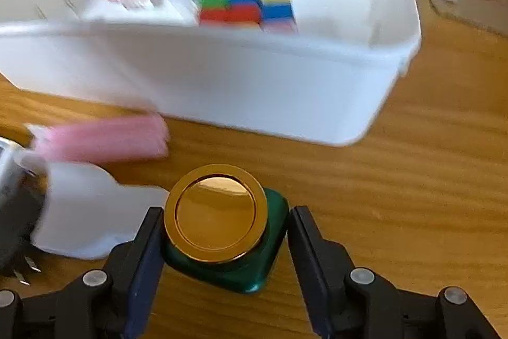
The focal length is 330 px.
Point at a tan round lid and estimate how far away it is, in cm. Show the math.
Location: (217, 209)
Opposite edges: (164, 213), (267, 213)
Size in pixels = 267 − 164 = 103 px
Actual size ≈ 3.0 cm
Depth = focal length × actual size / size in pixels = 330 × 3.0 / 103 = 9.6 cm
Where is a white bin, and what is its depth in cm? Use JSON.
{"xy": [44, 26], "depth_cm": 14.8}
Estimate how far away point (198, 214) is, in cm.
9.0
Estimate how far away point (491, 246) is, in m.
0.136
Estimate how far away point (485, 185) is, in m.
0.155
